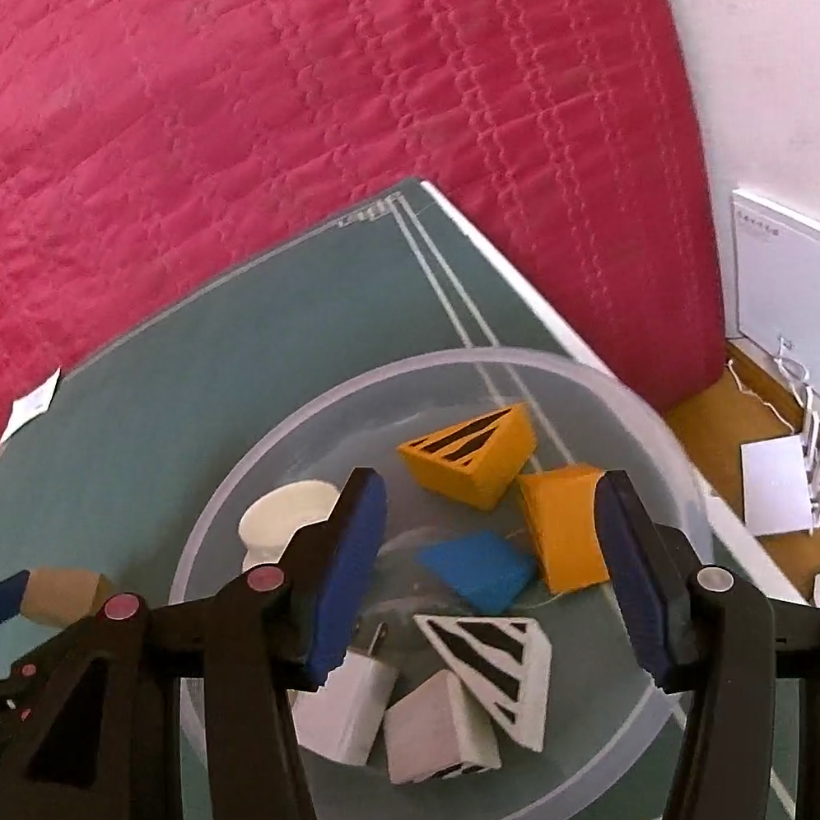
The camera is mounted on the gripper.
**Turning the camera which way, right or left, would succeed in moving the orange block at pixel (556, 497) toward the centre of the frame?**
Right.

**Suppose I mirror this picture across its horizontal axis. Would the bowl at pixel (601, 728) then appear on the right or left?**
Right.

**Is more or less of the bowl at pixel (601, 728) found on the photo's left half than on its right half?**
Less.

